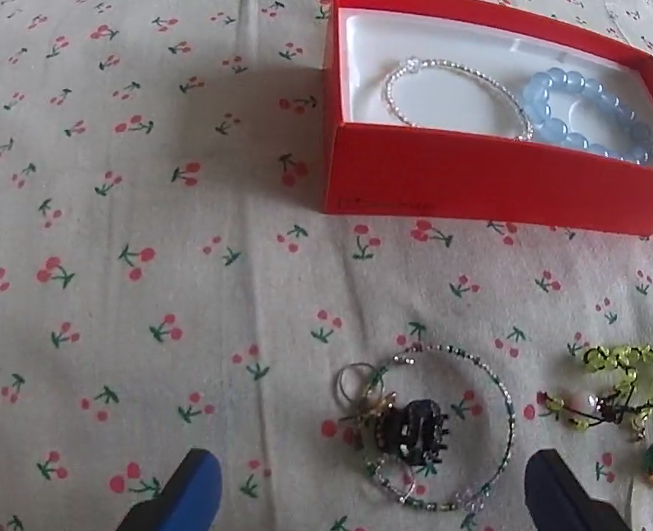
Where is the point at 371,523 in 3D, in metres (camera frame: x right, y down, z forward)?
(0.014, 0.086, 0.136)

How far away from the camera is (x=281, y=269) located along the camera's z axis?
0.574 ft

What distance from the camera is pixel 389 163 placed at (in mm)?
161

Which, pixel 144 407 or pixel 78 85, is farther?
pixel 78 85

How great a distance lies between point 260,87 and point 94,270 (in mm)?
115

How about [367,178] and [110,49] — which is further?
[110,49]

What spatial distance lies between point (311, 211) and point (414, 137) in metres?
0.059

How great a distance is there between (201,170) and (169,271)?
0.047 metres

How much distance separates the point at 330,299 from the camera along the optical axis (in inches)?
6.83

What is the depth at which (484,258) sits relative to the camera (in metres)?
0.188

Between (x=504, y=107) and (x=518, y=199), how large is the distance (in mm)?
41

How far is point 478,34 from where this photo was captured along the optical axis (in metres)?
0.195

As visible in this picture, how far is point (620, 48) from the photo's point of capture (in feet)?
0.633

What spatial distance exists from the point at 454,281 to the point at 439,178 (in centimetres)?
4.2

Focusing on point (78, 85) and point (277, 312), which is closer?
point (277, 312)

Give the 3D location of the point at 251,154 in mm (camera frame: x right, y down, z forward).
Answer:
(-33, -49, 196)

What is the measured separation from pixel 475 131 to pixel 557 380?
0.351ft

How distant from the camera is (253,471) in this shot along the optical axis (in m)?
0.141

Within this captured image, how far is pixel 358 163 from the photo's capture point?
0.528ft

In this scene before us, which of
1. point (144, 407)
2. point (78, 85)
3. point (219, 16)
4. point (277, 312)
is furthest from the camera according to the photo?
point (219, 16)

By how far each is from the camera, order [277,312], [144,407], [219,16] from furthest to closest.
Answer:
[219,16], [277,312], [144,407]

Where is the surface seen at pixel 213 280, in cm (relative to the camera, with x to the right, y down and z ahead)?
(-4.2, 0.5, 16.7)

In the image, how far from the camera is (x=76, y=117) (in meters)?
0.197
